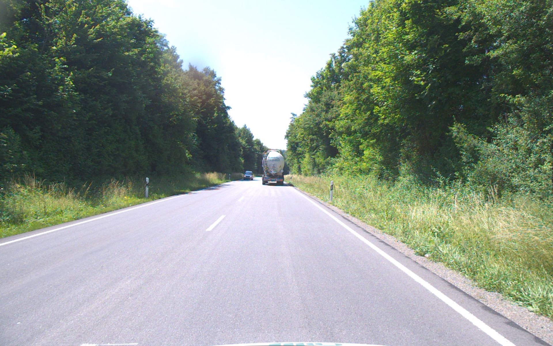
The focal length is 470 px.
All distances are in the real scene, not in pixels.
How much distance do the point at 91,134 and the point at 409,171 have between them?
62.5 ft

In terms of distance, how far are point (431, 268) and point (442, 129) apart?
13969 millimetres

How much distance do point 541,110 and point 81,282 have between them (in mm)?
12292

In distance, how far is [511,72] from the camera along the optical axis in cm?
1498

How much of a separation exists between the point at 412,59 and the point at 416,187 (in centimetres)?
521

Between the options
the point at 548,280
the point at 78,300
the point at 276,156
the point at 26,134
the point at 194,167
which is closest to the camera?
the point at 78,300

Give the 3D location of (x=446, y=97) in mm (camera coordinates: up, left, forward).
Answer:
(2717, -6511, 18343)

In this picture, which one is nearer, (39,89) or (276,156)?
(39,89)

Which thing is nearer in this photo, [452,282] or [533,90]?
[452,282]

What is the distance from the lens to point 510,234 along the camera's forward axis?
22.7 ft

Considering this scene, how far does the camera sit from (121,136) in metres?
31.8

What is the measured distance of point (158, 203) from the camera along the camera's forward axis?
71.5 ft

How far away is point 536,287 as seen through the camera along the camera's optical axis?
603 centimetres

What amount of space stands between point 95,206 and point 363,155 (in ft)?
75.2

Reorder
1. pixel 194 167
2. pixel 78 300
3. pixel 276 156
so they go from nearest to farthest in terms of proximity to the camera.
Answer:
pixel 78 300 → pixel 276 156 → pixel 194 167

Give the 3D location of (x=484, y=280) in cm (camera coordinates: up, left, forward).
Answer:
(-155, -299, 684)

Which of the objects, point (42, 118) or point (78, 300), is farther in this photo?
point (42, 118)

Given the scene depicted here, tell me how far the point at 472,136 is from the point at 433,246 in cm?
641

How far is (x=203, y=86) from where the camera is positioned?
78.3 m

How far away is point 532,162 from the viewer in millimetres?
13140

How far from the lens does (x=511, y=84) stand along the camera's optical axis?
15.1 m

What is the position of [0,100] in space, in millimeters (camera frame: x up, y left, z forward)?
(2883, 12184, 20195)

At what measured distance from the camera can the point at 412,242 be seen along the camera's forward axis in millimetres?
10660
